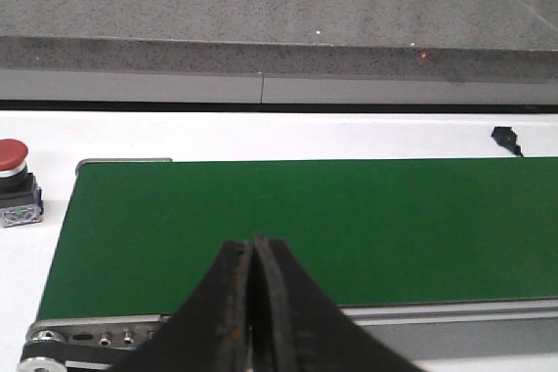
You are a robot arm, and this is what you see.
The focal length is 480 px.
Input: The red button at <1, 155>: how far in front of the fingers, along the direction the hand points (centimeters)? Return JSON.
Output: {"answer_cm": 28.8}
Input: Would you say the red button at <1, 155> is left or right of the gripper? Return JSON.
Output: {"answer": "left"}
